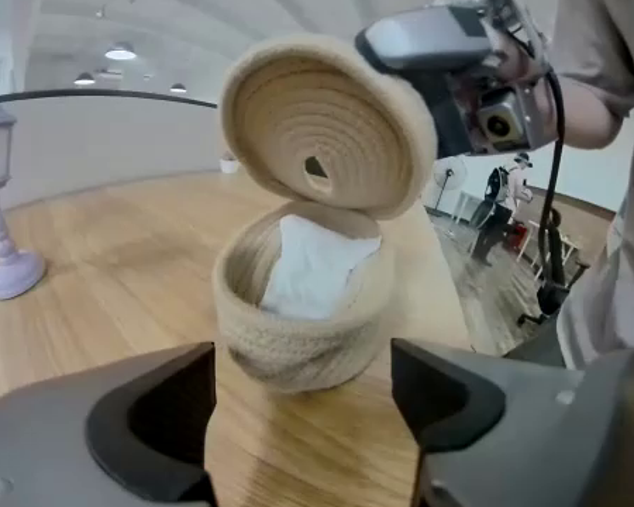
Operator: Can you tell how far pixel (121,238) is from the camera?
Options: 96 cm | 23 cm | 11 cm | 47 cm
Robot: 23 cm
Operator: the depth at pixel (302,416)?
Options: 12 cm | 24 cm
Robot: 12 cm
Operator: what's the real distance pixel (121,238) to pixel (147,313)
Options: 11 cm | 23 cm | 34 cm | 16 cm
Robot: 16 cm
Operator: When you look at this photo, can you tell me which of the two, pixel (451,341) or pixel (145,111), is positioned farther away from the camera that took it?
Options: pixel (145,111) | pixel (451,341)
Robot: pixel (145,111)
